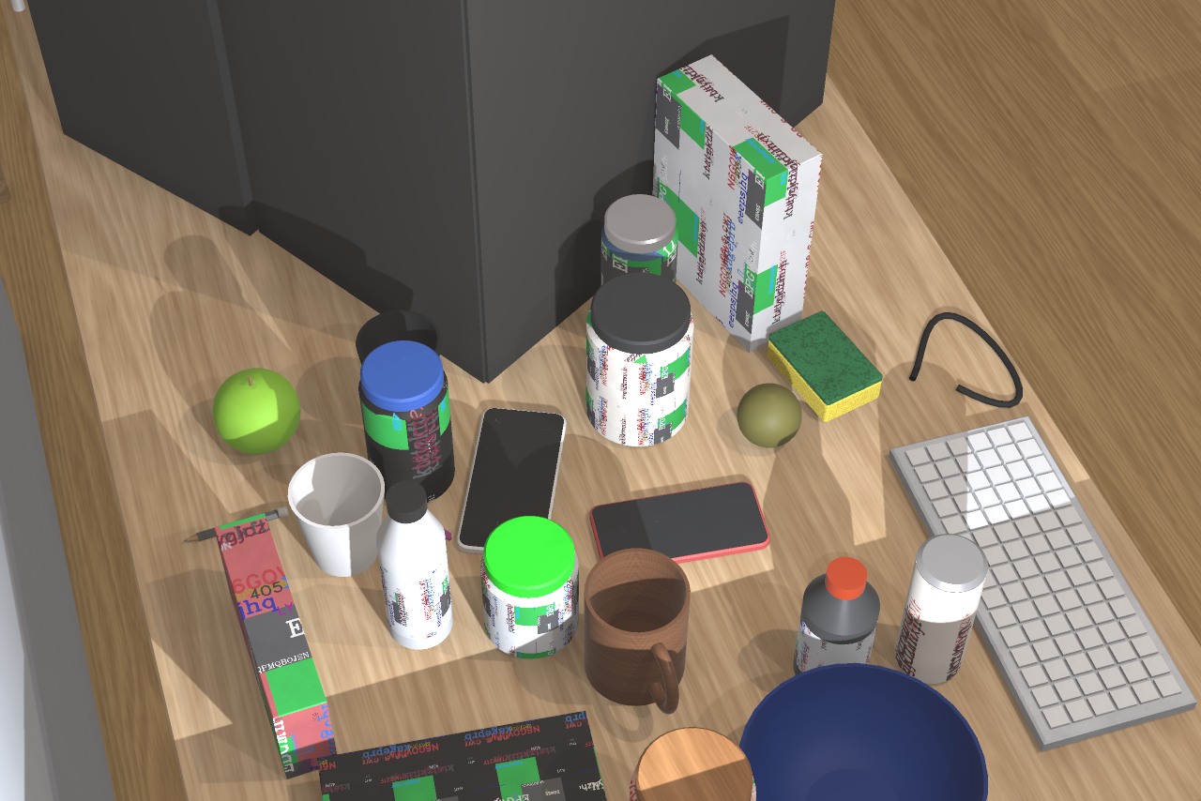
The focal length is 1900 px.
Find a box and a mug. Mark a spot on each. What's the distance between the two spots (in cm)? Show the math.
Box: pixel (276, 644), depth ≈ 140.4 cm
Mug: pixel (636, 606), depth ≈ 150.6 cm
Difference across the image ≈ 26.8 cm
Depth difference = 150.6 - 140.4 = 10.2 cm
Total distance = √(difference across the image² + depth difference²) = √(26.8² + 10.2²) = 28.7 cm
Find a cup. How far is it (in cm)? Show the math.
Location: (339, 503)
Edges: (336, 453), (336, 575)
Apparent span = 575 - 453 = 122 px
Actual span ≈ 9.9 cm
Depth = focal length × actual span / apparent span = 1900 × 9.9 / 122 = 154.2 cm
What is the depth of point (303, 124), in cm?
162.8
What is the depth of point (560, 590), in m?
1.446
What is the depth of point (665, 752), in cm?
128.3
